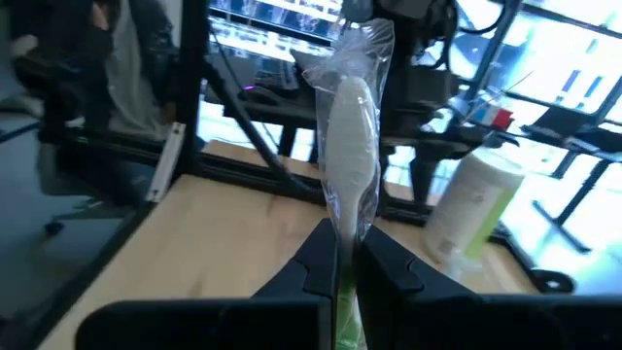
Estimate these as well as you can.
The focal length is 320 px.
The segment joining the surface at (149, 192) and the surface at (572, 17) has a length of 13.1 feet.
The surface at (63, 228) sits 4.8 feet from the camera.
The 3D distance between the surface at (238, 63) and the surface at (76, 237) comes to 3.7 feet.
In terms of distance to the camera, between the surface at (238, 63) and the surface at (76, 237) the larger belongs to the surface at (76, 237).
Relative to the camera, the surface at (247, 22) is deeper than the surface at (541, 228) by 1.4 feet.
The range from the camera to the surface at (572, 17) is 9.8 feet.
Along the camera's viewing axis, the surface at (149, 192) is 1.8 feet out.
